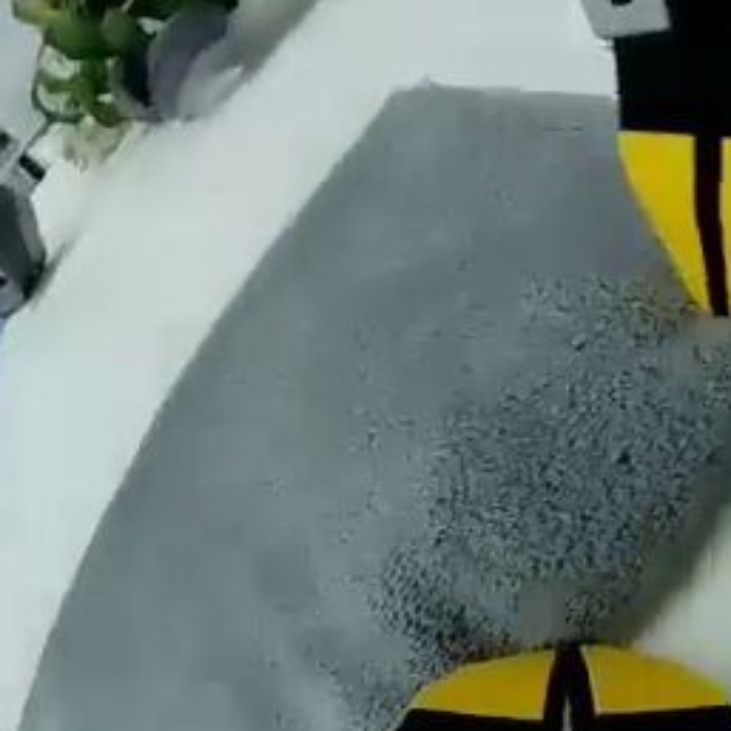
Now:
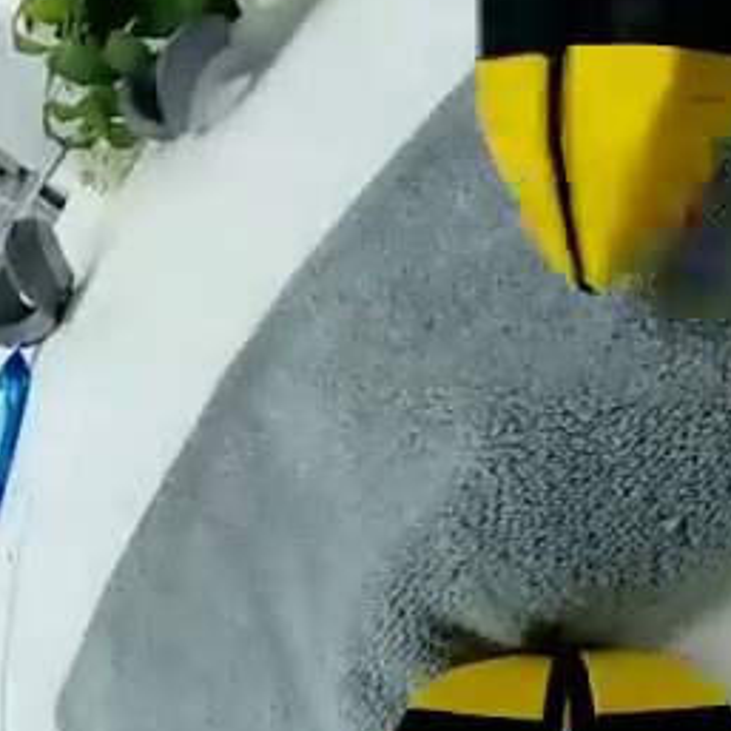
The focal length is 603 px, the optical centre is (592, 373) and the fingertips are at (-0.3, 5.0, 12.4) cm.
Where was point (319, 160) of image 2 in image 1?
[303, 162]
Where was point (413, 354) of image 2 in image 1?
[386, 351]
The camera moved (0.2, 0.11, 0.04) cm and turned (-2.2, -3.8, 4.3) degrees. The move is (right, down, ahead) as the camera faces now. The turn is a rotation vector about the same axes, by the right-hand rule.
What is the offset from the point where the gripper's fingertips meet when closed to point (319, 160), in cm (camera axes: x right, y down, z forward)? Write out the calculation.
Match in image 1: (303, 162)
Lens distortion: too large to triangulate
Estimated depth ≈ 27.7 cm
Right of the camera ≈ -14.2 cm
Down from the camera ≈ -11.1 cm
From the fingertips = (right, down, depth) − fingertips = (-14.2, -11.1, 27.7) − (-0.3, 5.0, 12.4) = (-13.9, -16.1, 15.3) cm
Would the fingertips close on that exact spot? no
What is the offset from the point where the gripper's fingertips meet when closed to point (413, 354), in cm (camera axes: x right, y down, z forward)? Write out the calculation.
Match in image 1: (386, 351)
Lens distortion: too large to triangulate
Estimated depth ≈ 17.2 cm
Right of the camera ≈ -5.3 cm
Down from the camera ≈ -0.6 cm
From the fingertips = (right, down, depth) − fingertips = (-5.3, -0.6, 17.2) − (-0.3, 5.0, 12.4) = (-5.0, -5.6, 4.8) cm
Would the fingertips close on that exact spot? no
